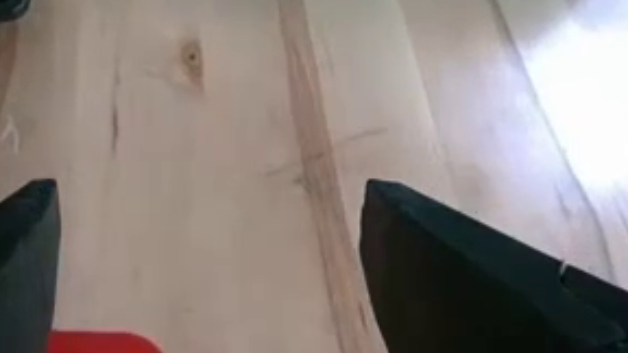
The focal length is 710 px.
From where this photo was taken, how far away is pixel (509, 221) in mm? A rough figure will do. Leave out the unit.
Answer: 271
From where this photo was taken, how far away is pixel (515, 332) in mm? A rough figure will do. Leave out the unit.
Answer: 80
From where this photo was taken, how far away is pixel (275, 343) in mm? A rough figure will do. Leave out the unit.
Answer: 213
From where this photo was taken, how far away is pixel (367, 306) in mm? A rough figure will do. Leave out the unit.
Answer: 231
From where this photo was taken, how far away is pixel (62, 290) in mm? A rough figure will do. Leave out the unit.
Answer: 191
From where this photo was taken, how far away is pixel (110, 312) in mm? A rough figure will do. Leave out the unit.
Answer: 195
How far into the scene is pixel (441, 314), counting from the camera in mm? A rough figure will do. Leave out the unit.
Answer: 93
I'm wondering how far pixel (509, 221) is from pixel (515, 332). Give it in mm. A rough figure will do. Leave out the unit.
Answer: 196
